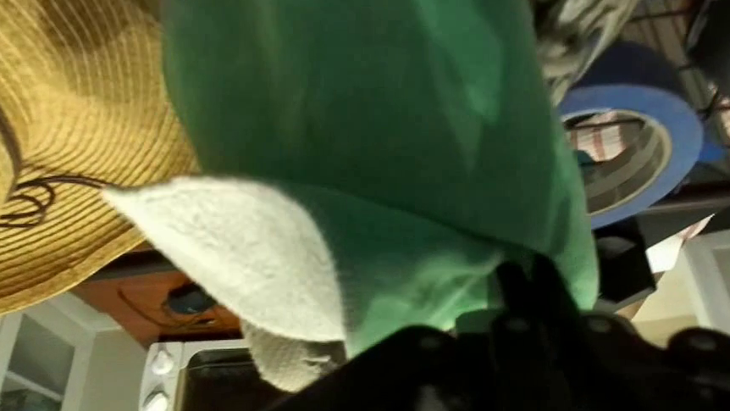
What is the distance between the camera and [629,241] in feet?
1.495

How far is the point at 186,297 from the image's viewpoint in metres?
1.047

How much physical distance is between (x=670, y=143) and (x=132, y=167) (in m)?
0.232

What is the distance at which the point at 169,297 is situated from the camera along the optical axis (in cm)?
105.9

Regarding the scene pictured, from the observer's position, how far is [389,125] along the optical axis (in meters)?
0.148

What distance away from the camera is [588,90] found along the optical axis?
0.216 metres

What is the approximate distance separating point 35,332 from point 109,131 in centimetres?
258.8

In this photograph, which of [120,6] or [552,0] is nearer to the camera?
[552,0]

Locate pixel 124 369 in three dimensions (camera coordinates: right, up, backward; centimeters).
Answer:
(-100.2, -68.5, -264.1)

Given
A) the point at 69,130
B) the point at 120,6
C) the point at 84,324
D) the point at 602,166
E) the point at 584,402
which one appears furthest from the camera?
the point at 84,324

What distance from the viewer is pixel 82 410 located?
8.424 ft

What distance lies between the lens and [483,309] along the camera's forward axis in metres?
0.154

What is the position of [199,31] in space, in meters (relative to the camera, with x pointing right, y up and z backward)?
(-0.041, 0.043, -0.161)

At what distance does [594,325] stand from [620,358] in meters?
0.013

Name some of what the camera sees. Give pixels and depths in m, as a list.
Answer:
- towel [367, 69]: 0.147 m

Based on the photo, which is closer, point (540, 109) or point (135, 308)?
point (540, 109)

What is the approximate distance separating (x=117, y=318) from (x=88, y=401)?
169.9cm

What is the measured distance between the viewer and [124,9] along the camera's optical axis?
8.69 inches
